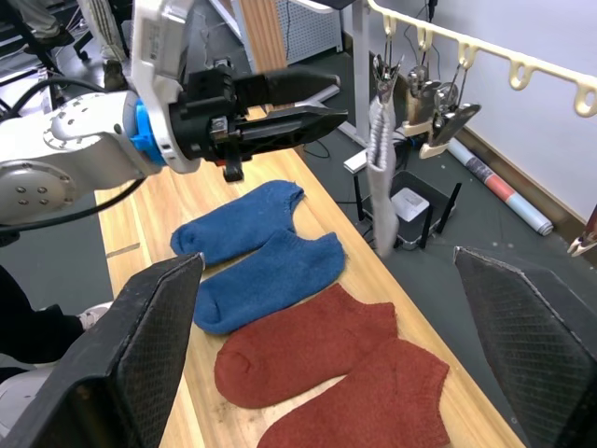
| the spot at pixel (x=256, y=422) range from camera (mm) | 326 |
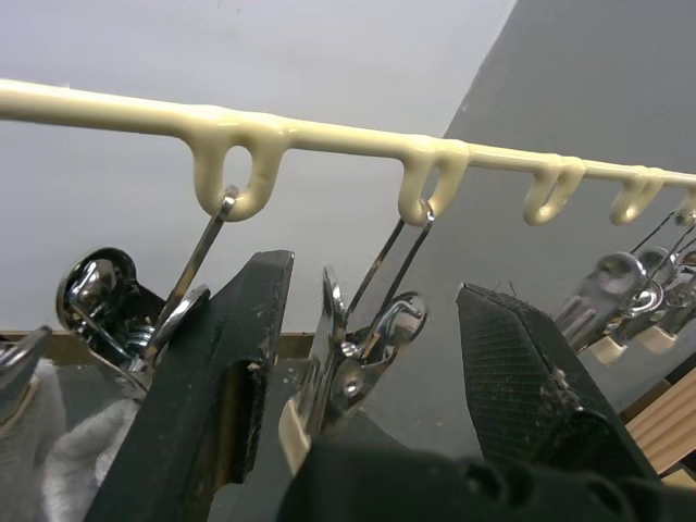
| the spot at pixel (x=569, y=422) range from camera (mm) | 63 |
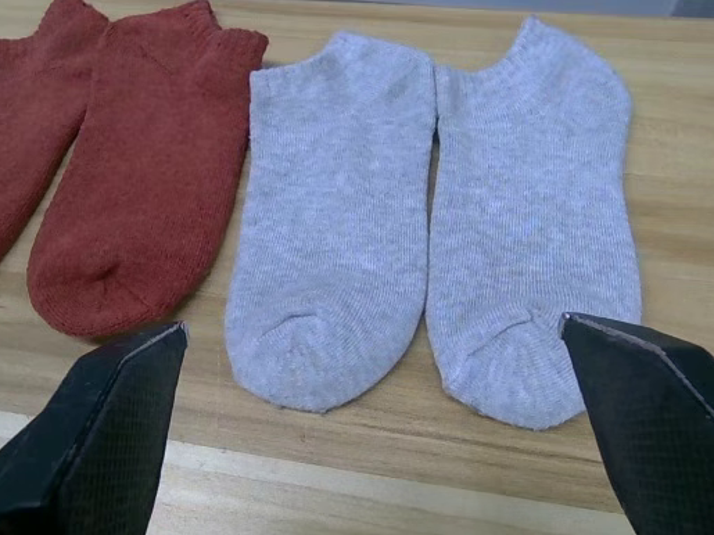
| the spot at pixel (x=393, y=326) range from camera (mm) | 198 |
